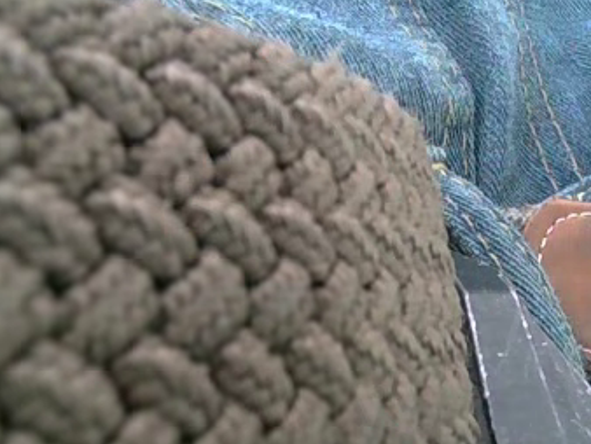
range offset the spot at pixel (534, 44) behind the spot at pixel (544, 366): 6.7 cm
range offset the spot at pixel (492, 285) behind the spot at pixel (340, 240): 2.0 cm
range offset the spot at pixel (455, 128) behind the spot at pixel (472, 333): 4.7 cm
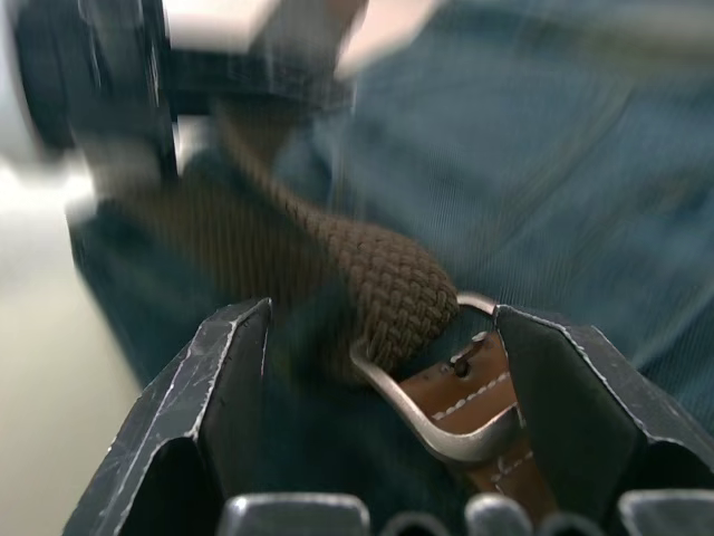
range offset the spot at pixel (88, 79) behind the silver metal buckle at pixel (430, 419): 3.4 cm
range offset the spot at pixel (451, 204) behind the spot at pixel (321, 316): 7.3 cm
range offset the spot at pixel (418, 497) behind the spot at pixel (510, 462): 2.4 cm
